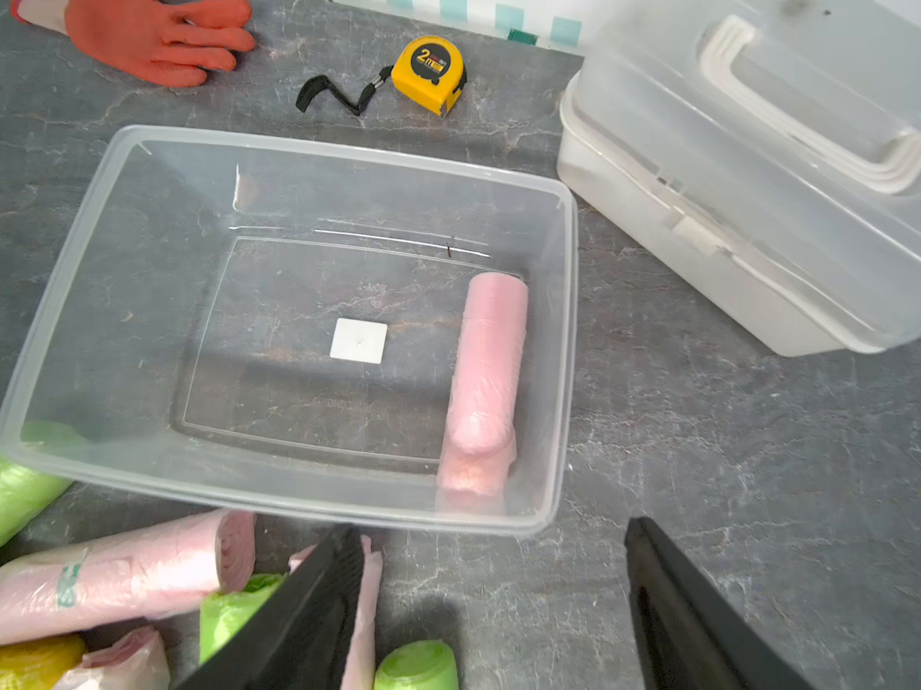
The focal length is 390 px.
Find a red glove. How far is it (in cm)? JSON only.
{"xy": [140, 37], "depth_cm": 35.9}
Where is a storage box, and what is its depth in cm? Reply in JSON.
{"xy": [236, 240], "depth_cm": 33.0}
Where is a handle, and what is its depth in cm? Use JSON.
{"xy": [888, 176], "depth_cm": 21.3}
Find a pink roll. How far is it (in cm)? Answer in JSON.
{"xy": [148, 573], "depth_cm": 22.6}
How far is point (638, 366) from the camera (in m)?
0.32
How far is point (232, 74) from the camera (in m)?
0.37
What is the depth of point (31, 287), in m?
0.32
